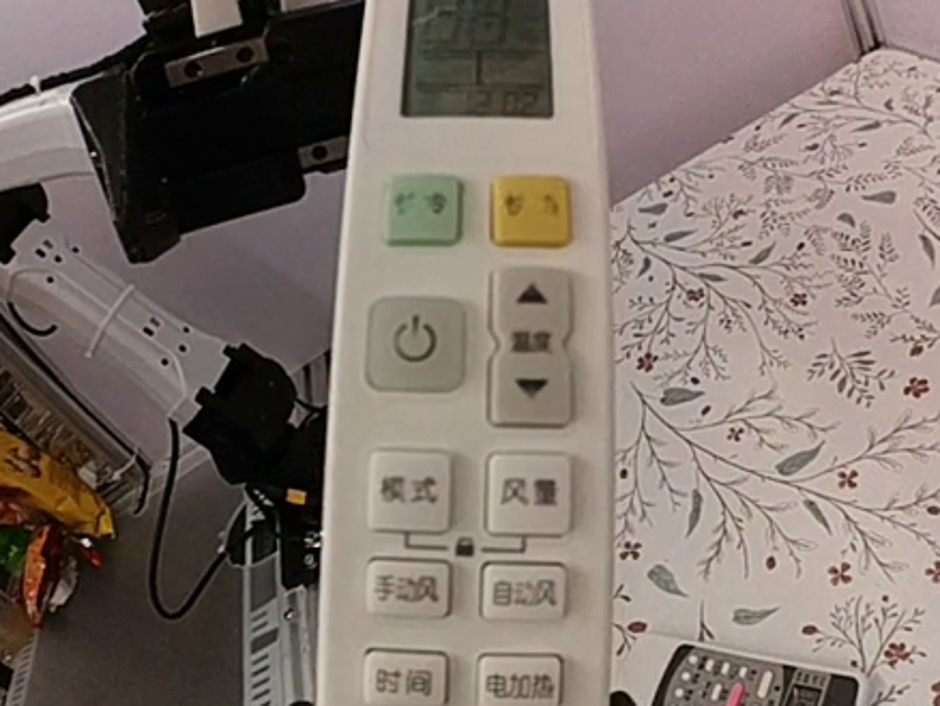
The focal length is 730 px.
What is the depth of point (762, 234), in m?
0.57
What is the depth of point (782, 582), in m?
0.36
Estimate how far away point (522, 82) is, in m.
0.10
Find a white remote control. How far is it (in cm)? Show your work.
Pixel: (468, 513)
Endpoints: (332, 388), (611, 391)
Span in pixels = sqrt((611 - 332)**2 + (391 - 388)**2) = 279 px
Real span ~ 3.3 cm
Distance = focal length * real span / span in pixels = 730 * 3.3 / 279 = 8.6 cm
